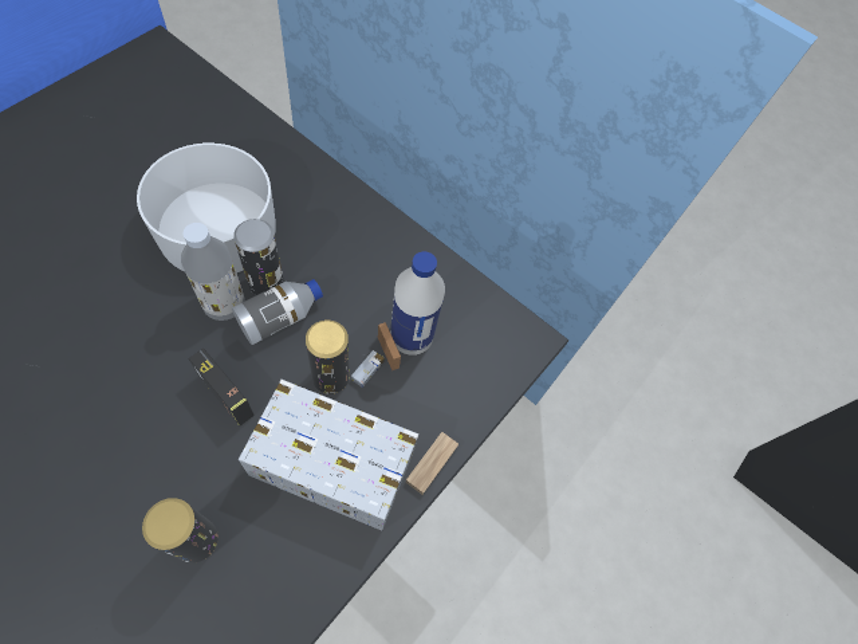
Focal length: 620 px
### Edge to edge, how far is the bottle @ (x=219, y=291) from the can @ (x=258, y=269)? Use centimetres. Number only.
1.1

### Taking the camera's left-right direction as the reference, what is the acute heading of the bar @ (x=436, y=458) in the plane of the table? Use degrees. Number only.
54

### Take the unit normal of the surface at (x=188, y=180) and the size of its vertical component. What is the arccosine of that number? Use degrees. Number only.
87

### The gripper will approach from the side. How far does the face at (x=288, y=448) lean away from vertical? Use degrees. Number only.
90

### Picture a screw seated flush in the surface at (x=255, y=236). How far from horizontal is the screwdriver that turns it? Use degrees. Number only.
90

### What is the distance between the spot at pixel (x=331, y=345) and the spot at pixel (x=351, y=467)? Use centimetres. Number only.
15.1

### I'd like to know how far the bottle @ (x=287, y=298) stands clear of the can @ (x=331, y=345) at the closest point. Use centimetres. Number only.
6.6

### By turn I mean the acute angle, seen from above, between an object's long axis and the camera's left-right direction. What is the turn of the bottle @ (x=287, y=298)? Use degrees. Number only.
34

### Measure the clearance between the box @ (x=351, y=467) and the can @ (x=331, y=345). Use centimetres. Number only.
2.9

